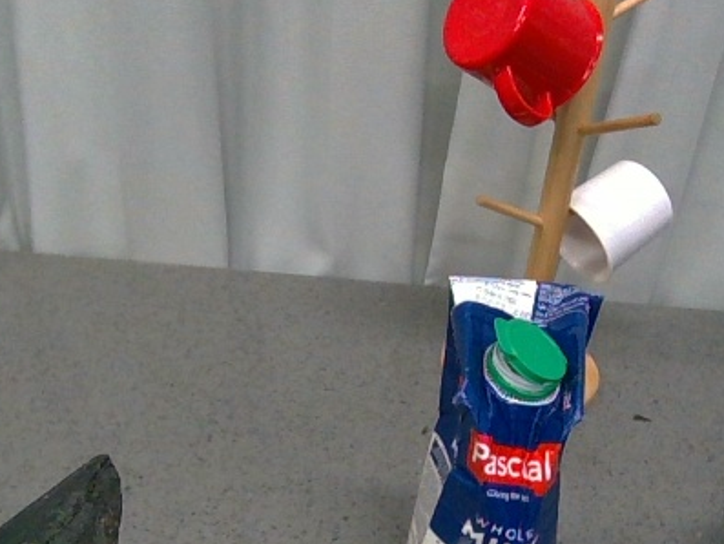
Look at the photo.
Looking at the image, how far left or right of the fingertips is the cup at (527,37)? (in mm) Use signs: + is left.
-87

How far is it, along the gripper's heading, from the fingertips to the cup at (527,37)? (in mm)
353

